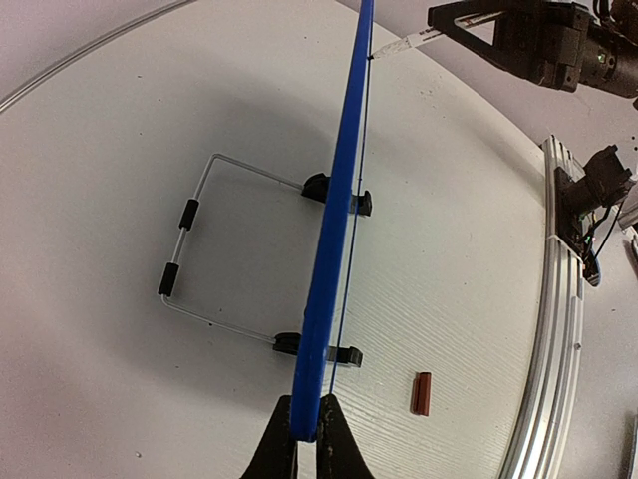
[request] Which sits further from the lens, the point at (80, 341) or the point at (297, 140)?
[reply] Farther: the point at (297, 140)
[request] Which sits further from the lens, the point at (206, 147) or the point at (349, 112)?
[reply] Farther: the point at (206, 147)
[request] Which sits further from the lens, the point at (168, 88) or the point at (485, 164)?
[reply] Farther: the point at (485, 164)
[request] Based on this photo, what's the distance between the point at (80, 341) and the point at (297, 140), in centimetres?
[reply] Looks like 30.3 cm.
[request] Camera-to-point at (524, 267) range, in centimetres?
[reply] 41.0 cm.
